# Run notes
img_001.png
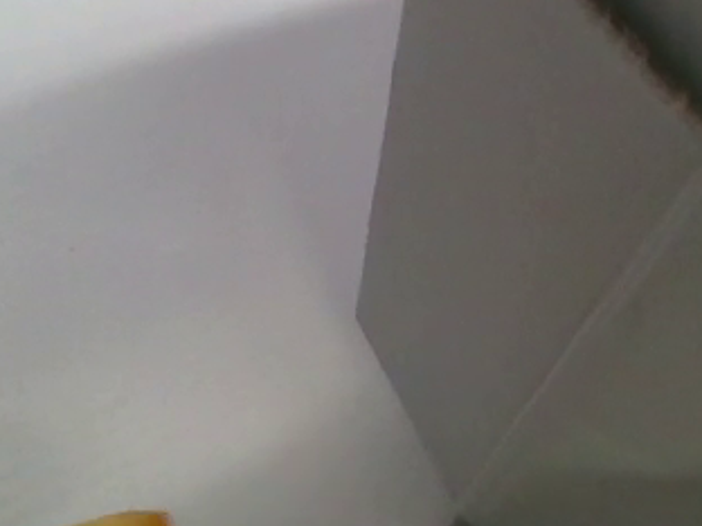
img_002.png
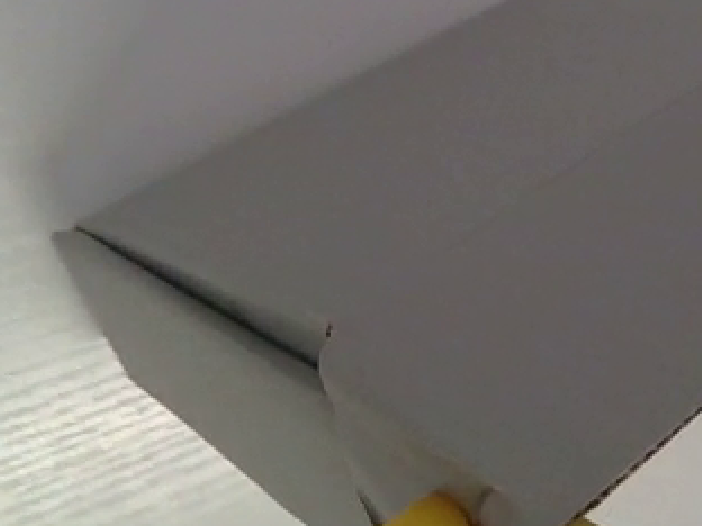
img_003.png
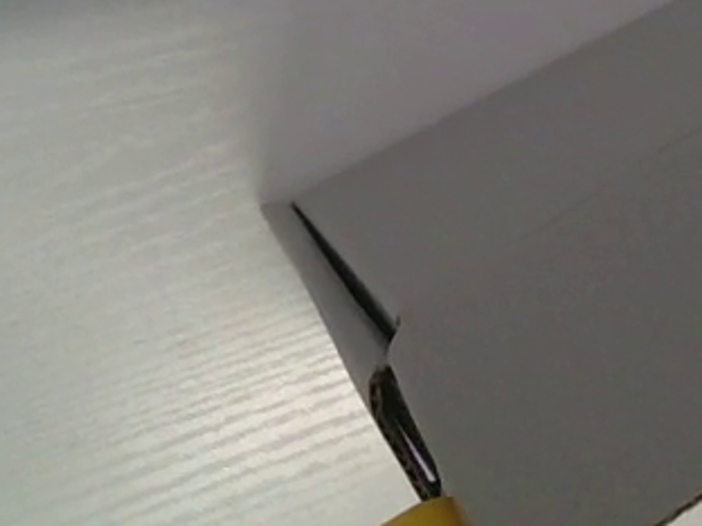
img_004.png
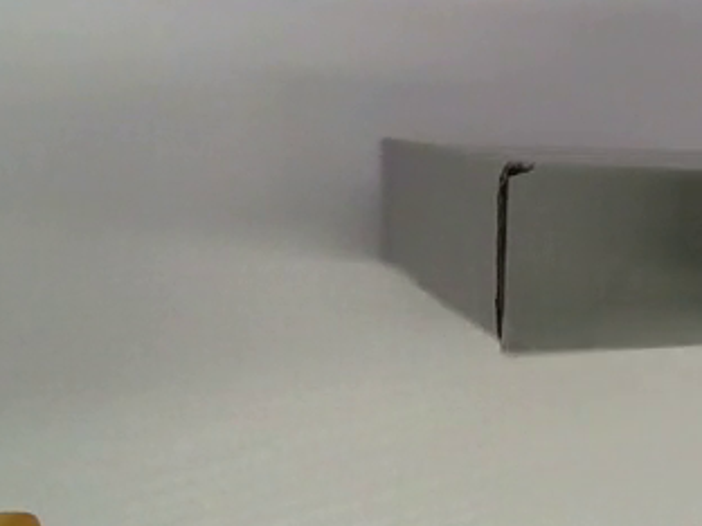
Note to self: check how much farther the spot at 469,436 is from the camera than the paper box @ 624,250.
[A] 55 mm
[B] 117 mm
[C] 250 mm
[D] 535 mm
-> B
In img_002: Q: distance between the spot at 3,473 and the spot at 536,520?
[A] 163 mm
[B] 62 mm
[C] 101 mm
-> A
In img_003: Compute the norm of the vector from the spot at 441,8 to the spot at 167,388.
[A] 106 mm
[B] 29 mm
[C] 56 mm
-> A
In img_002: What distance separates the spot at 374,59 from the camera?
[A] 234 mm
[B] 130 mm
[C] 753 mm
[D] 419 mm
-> A
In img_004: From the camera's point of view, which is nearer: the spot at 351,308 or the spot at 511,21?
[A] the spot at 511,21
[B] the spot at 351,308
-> B
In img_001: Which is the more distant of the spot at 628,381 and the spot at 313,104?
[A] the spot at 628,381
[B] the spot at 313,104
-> B
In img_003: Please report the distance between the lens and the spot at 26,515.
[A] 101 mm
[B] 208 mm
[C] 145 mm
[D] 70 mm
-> B
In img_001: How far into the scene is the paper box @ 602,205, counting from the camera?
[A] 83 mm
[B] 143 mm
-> A
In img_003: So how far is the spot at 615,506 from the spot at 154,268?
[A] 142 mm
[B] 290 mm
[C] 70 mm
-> A
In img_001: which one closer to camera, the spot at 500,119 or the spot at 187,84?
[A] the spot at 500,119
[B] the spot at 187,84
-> A
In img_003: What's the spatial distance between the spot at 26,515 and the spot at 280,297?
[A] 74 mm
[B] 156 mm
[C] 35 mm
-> A
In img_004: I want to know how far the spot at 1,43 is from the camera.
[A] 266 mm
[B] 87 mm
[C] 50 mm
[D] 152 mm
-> A
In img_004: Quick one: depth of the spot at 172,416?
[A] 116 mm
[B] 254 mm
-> B
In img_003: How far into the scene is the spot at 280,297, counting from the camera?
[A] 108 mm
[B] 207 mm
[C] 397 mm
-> B
